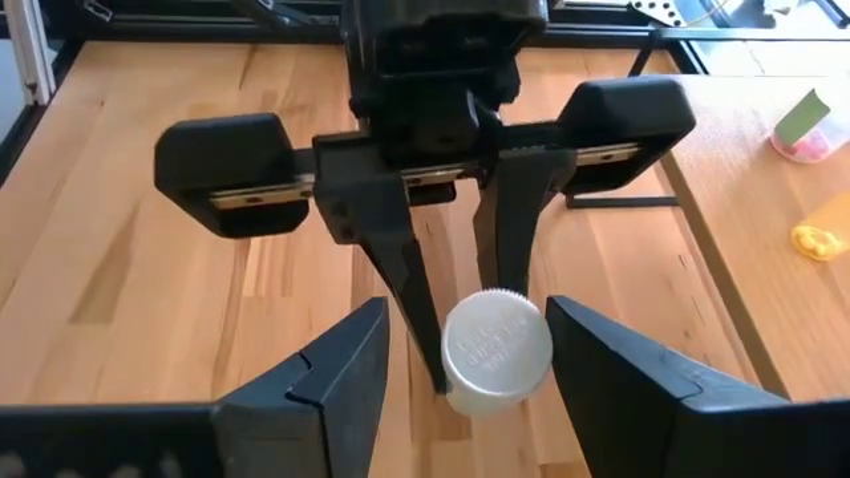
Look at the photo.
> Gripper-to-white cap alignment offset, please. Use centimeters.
right 0.5 centimetres and down 0.6 centimetres
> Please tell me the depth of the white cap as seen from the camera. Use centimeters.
10.4 centimetres
